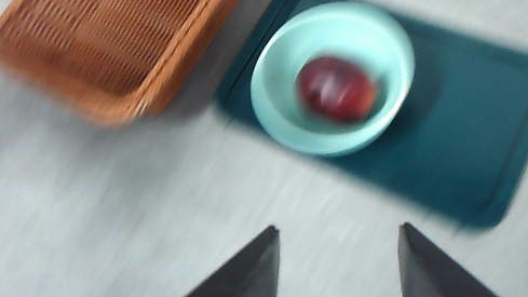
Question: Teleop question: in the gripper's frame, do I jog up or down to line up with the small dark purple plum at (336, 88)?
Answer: Down.

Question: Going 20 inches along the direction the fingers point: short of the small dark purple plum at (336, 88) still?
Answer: Nope.

